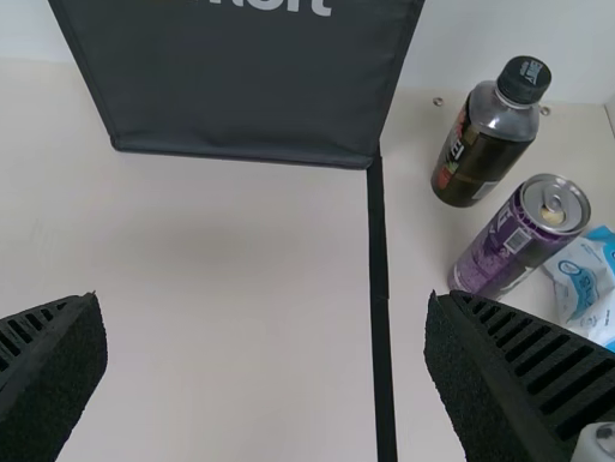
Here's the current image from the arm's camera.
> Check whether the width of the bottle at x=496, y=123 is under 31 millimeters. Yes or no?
No
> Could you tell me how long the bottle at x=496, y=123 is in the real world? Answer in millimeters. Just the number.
166
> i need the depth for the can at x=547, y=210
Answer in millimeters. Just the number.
354
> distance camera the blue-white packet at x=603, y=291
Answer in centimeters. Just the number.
42.3
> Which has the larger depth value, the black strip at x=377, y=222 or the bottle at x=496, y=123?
black strip
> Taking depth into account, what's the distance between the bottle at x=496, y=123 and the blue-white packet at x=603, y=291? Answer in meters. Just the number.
0.180
